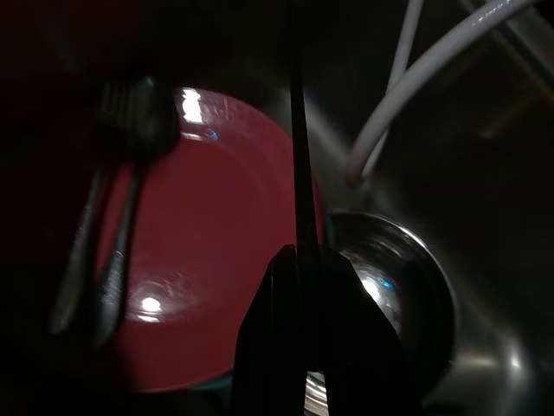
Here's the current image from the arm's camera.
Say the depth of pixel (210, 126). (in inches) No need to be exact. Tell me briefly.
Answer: Pixel (210, 126) is at a depth of 11 inches.
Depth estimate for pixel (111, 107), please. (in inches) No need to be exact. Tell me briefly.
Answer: Pixel (111, 107) is at a depth of 9 inches.
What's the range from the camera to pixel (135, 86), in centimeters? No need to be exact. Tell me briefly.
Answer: The distance between the lens and pixel (135, 86) is 25 centimeters.
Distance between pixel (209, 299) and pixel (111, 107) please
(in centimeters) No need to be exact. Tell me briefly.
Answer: Pixel (209, 299) and pixel (111, 107) are 15 centimeters apart.
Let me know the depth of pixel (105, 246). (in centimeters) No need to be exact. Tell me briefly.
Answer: Relative to the camera, pixel (105, 246) sits at a depth of 22 centimeters.
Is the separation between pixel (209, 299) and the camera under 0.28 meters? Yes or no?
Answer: Yes.
